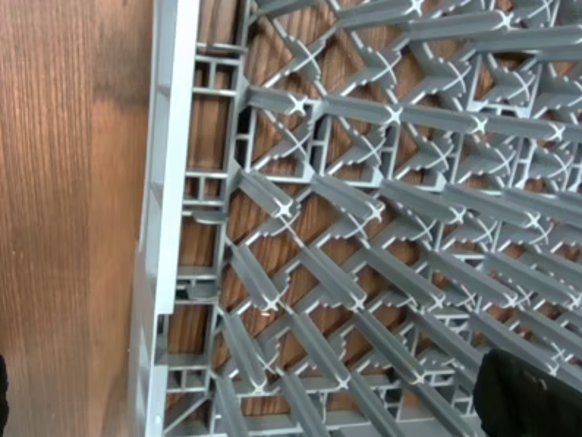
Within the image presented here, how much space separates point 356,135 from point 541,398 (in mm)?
262

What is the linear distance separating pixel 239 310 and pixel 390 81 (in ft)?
0.627

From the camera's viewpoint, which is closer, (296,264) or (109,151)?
(109,151)

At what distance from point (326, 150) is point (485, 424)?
244 mm

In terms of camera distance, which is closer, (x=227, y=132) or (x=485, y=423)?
(x=485, y=423)

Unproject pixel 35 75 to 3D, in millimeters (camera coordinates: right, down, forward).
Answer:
(-155, -87, 272)

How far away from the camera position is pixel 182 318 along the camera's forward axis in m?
0.333

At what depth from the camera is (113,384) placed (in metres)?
0.342

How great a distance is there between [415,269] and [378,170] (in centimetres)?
9.3

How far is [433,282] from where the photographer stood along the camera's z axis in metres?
0.395

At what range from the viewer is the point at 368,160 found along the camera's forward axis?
0.341 meters

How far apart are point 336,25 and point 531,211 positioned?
205 mm

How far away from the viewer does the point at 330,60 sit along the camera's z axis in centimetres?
32.5

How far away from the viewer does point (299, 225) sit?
0.346 meters

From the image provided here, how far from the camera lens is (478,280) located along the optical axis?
14.63 inches

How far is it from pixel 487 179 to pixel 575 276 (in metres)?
0.105

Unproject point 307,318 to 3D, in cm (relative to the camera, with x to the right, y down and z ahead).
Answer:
(1.1, 7.7, 36.9)

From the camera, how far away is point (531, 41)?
0.329 meters

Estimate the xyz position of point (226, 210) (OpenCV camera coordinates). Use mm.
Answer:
(-44, -6, 315)

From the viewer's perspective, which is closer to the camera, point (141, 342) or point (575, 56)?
point (141, 342)

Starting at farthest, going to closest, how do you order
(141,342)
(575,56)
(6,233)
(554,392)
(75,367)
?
(575,56), (75,367), (6,233), (141,342), (554,392)

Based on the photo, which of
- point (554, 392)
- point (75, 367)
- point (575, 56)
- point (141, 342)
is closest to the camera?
point (554, 392)

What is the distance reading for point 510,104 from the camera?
36.6 centimetres
